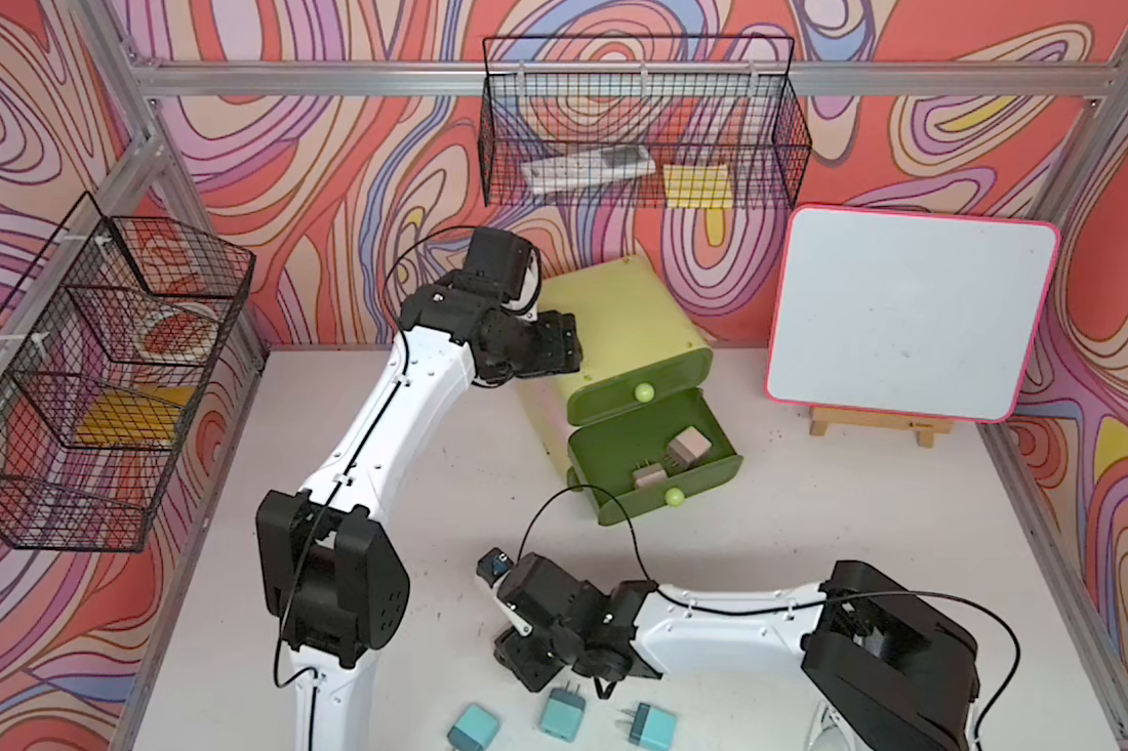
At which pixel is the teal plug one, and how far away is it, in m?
(474, 729), 0.831 m
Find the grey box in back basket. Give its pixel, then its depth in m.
(575, 171), 0.908 m
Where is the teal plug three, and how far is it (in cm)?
(653, 727), 83.6 cm
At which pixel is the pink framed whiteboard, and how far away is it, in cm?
(877, 308), 102.7 cm
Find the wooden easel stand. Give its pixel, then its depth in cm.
(822, 419), 109.8 cm
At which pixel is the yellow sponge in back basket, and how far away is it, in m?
(711, 179), 0.919 m
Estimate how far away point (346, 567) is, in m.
0.53
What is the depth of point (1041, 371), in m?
1.09
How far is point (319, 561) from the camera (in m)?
0.58
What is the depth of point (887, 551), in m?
0.99
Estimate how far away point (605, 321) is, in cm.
95.1
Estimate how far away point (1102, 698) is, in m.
0.89
